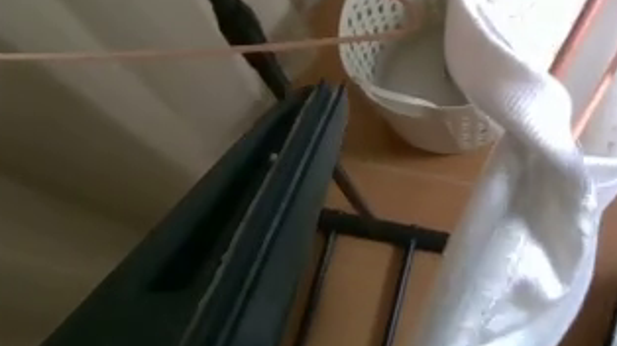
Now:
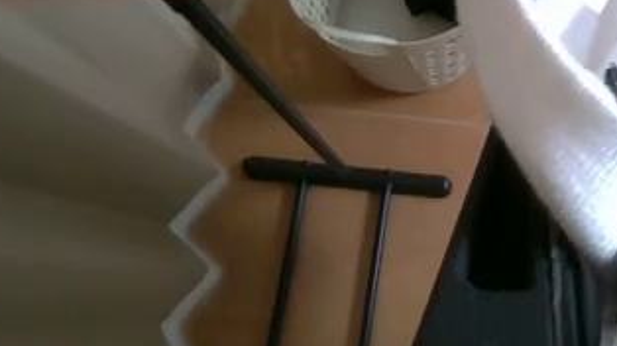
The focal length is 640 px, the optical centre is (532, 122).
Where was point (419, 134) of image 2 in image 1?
[447, 194]
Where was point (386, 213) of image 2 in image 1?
[407, 267]
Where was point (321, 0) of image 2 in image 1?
[368, 61]
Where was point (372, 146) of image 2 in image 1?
[401, 201]
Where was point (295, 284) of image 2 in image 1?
[314, 329]
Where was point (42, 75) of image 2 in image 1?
[117, 111]
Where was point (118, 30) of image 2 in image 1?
[186, 75]
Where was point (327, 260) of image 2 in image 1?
[347, 308]
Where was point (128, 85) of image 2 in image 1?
[187, 125]
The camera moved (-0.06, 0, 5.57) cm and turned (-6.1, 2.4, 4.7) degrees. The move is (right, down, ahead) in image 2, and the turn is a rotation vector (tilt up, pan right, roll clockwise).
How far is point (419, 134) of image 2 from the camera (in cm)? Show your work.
In image 1: (447, 194)
Lens distortion: small
Without the rotation = (447, 194) rotated by (6.1, -2.4, -4.7) degrees = (424, 134)
Shift in x = 424 - 419 = 5 px, too small to triangulate
Estimated depth: about 132.6 cm
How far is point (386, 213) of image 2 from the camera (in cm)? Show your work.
In image 1: (407, 267)
Lens distortion: small
Without the rotation = (407, 267) rotated by (6.1, -2.4, -4.7) degrees = (391, 208)
Shift in x = 391 - 386 = 5 px, too small to triangulate
Estimated depth: about 125.4 cm
